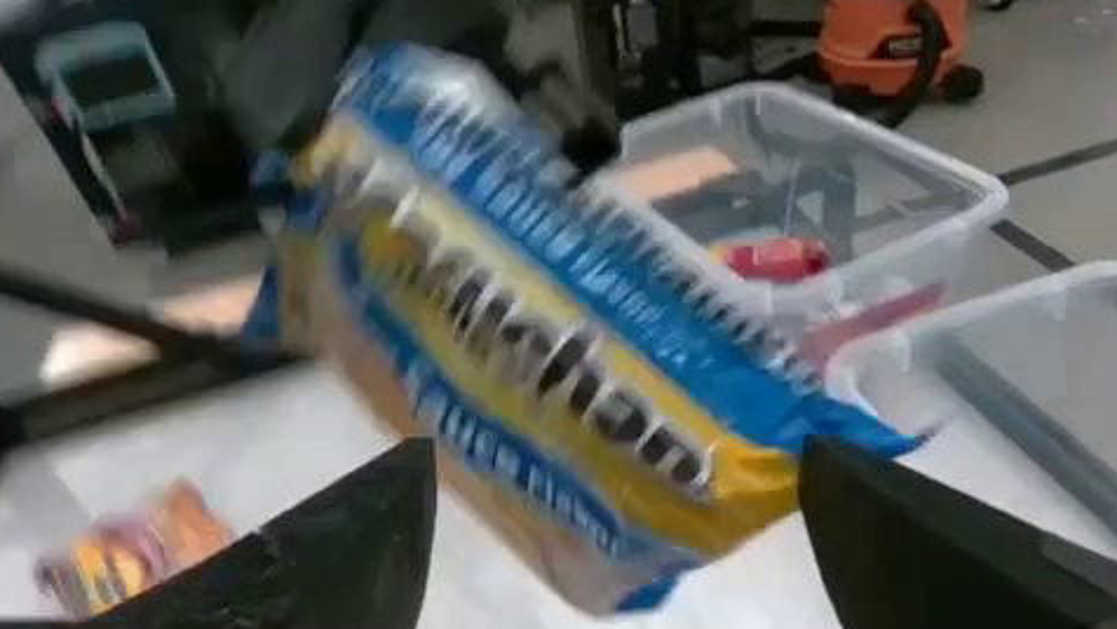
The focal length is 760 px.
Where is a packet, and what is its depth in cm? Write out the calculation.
Location: (522, 327)
Edge pixels: (310, 149), (752, 531)
Apparent size = sqrt((752 - 310)^2 + (531 - 149)^2) = 584 px
Actual size: about 10.3 cm
Depth = focal length * actual size / apparent size = 760 * 10.3 / 584 = 13.4 cm
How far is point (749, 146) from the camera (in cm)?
62.5
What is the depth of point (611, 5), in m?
2.69
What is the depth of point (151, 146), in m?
2.49
